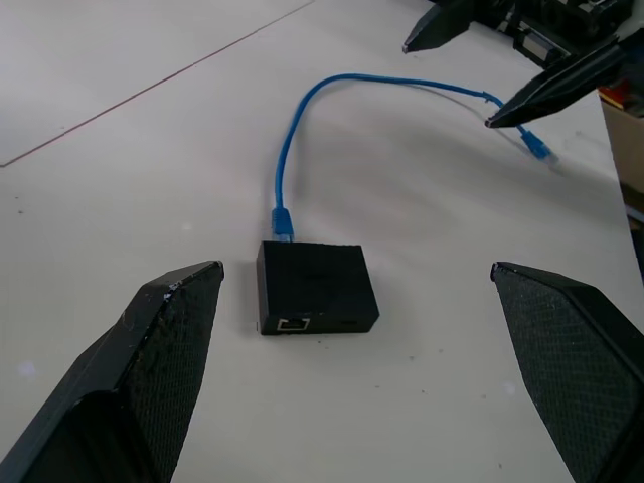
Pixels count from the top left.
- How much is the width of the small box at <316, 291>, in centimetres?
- 5.5 centimetres
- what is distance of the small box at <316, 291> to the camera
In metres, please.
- 0.188 metres
